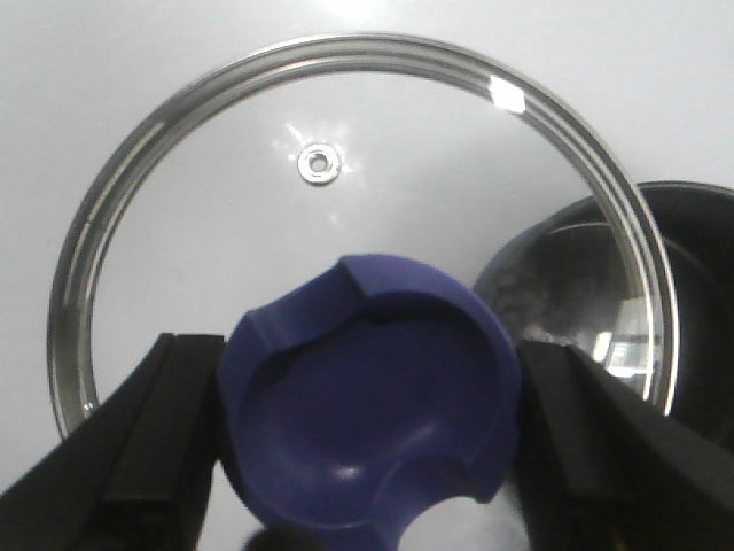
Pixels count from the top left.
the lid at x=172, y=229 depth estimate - 320 millimeters
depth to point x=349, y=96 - 315 millimeters
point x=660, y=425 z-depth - 80 millimeters
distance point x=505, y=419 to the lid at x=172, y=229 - 264 millimeters
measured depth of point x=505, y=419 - 98 millimeters
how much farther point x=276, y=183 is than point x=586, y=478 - 245 millimeters
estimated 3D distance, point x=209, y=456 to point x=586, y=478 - 59 millimeters
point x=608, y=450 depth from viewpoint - 84 millimeters
